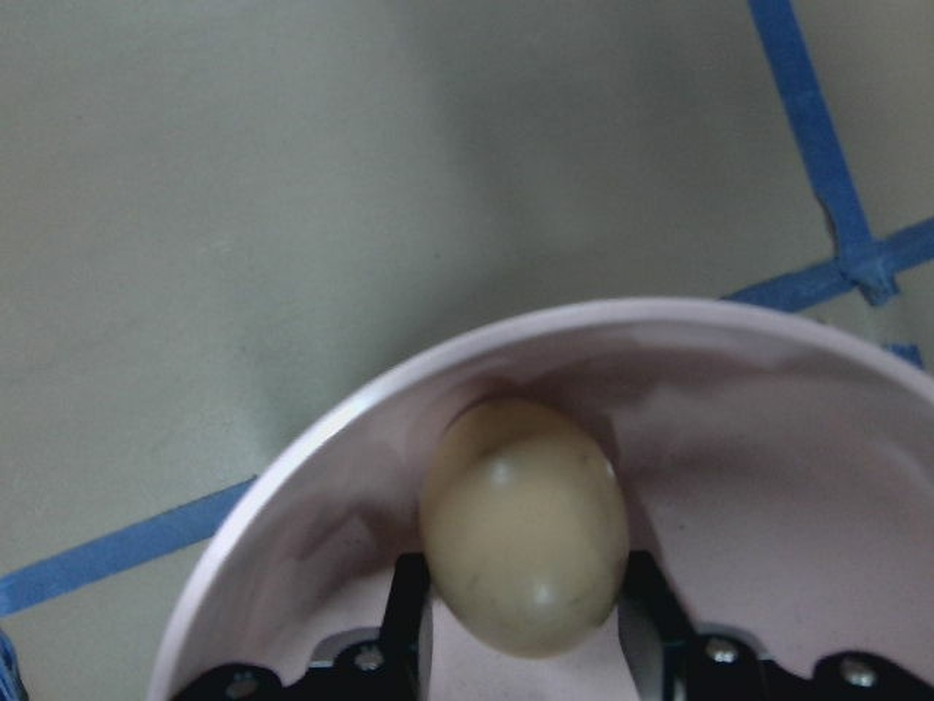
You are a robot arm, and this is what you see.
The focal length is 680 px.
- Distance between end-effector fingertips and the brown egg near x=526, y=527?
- 0.032 metres
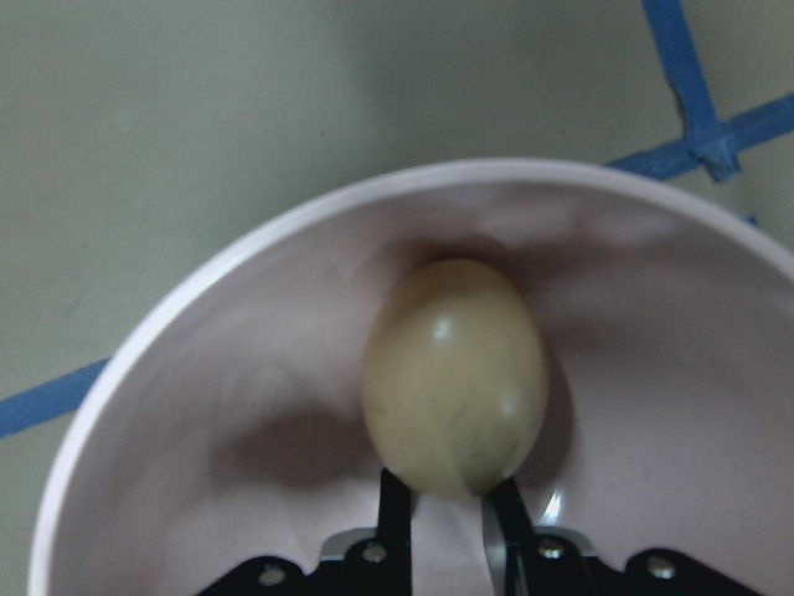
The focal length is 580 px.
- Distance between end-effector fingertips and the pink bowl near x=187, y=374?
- 0.079 metres
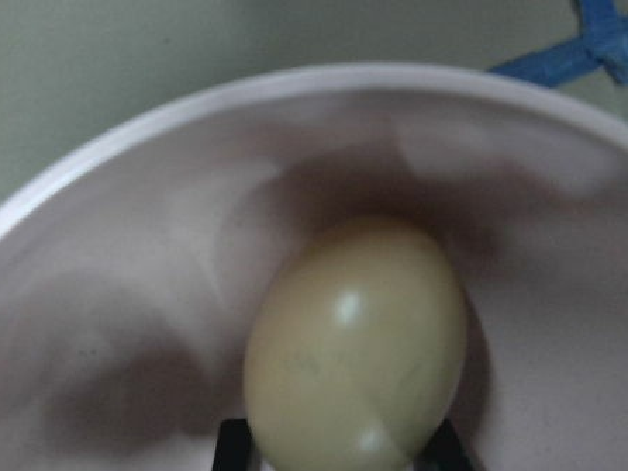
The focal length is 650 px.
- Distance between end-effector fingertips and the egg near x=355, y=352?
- 0.040 metres
